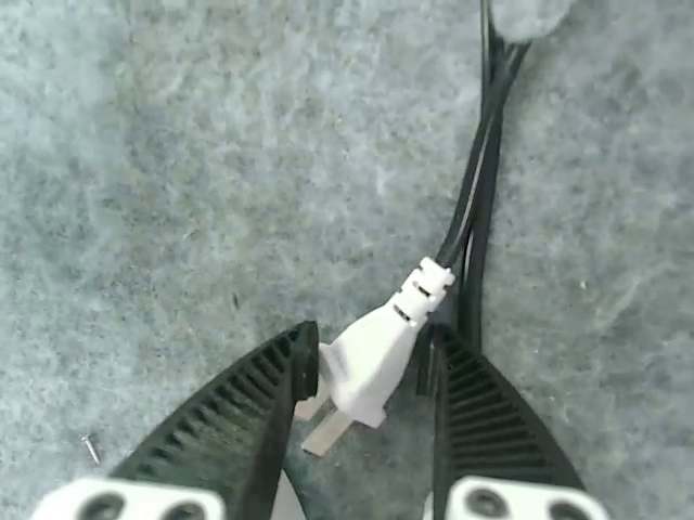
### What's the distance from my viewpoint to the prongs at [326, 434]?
Maybe 5.0 inches.

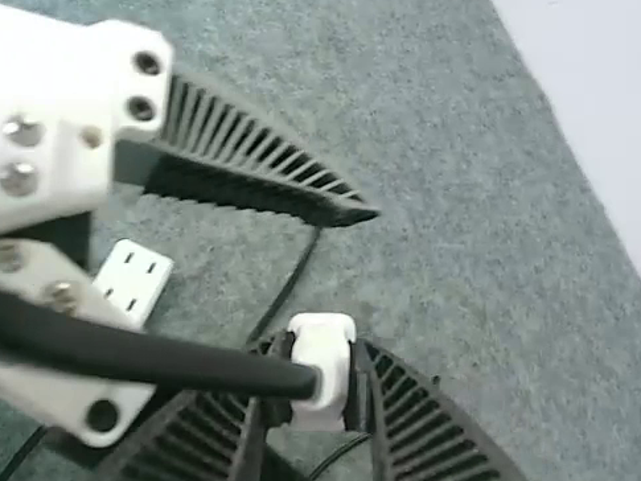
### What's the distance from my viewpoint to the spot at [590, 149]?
Maybe 19.3 inches.

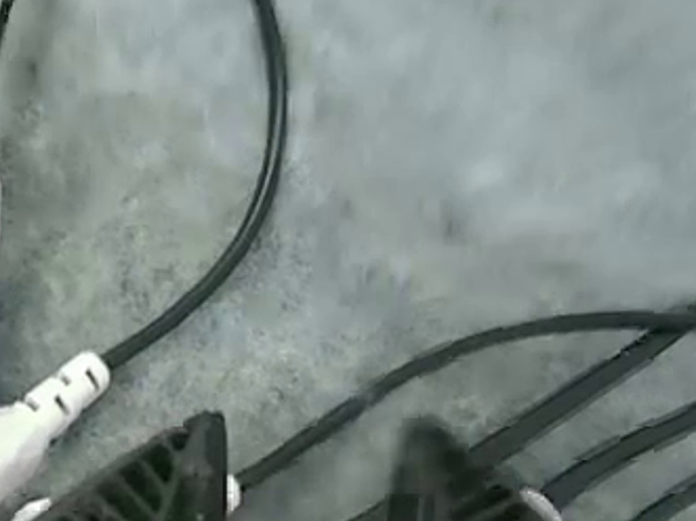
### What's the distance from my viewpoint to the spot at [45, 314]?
Maybe 6.7 inches.

